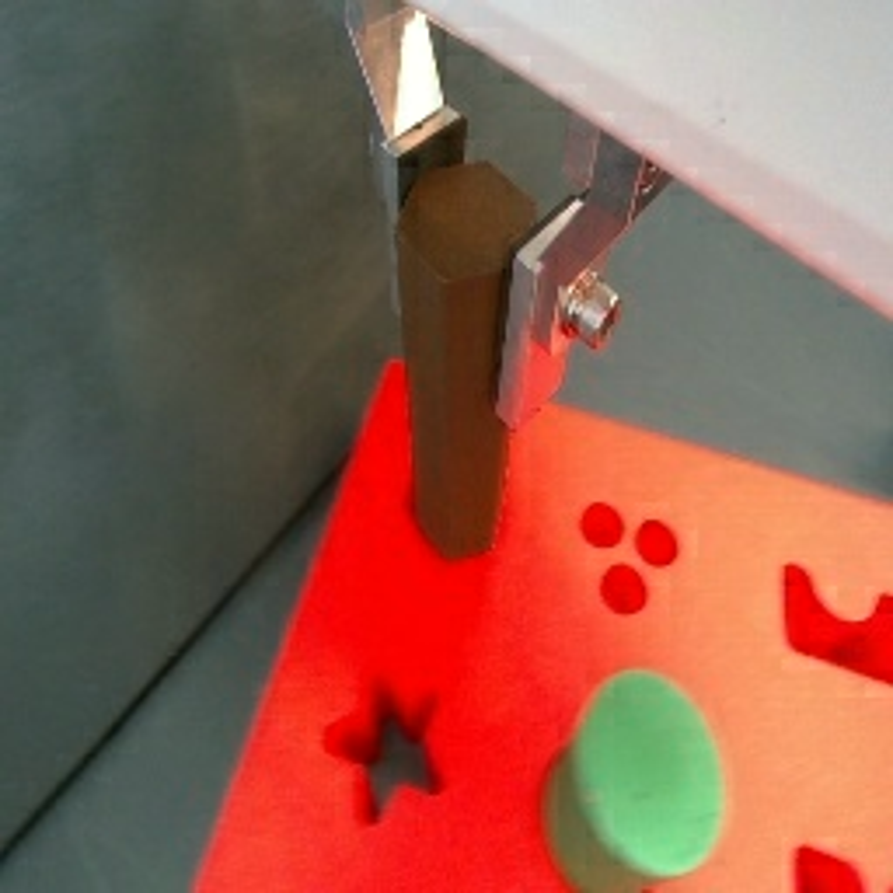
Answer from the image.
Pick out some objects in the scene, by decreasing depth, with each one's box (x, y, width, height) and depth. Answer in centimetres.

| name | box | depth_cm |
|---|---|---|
| red board with holes | [195, 366, 698, 527] | 18.1 |
| green cylinder | [544, 670, 182, 223] | 11.6 |

